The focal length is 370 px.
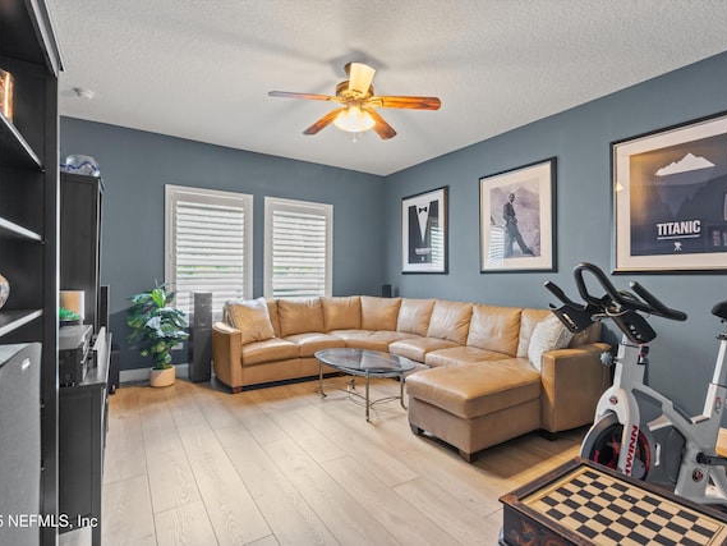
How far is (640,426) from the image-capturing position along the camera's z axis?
175cm

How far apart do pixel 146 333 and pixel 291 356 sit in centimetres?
151

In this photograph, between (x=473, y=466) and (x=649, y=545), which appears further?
(x=473, y=466)

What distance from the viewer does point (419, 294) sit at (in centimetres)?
543

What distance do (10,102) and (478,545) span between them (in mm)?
2607

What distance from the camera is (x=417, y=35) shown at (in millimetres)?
2443

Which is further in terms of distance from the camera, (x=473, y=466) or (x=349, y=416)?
(x=349, y=416)

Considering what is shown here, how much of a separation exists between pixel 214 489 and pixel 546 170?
387 centimetres

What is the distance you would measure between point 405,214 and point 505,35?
129 inches

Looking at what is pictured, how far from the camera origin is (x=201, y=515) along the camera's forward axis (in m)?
1.88

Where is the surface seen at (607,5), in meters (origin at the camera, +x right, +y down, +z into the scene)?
(1.42, -1.56, 2.17)

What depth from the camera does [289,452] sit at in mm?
2557

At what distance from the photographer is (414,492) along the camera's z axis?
2.07 meters

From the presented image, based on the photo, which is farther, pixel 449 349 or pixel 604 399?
pixel 449 349

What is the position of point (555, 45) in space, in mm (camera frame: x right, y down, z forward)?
(1311, -1557, 2554)

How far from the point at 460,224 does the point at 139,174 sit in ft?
12.5

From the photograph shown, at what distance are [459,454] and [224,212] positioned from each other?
3810 millimetres

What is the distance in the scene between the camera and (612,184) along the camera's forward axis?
324 centimetres

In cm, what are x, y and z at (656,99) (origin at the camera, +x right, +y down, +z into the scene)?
(234, -139, 298)

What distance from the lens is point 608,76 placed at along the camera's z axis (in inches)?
116

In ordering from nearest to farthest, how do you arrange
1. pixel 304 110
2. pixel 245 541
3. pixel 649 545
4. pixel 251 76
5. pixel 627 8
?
pixel 649 545 → pixel 245 541 → pixel 627 8 → pixel 251 76 → pixel 304 110

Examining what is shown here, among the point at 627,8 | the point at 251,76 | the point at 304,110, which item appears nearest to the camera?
the point at 627,8

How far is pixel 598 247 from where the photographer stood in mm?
3351
